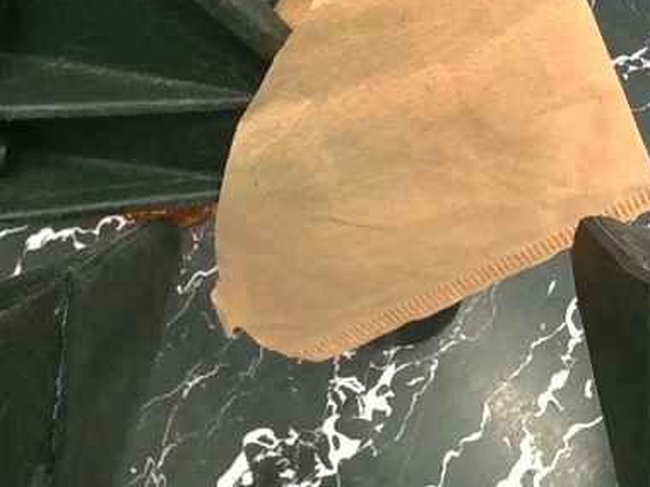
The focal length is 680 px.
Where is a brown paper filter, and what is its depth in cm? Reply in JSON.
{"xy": [435, 127], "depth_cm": 12.7}
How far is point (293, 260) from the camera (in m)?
0.144
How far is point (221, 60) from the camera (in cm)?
11.7
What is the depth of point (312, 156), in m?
0.125
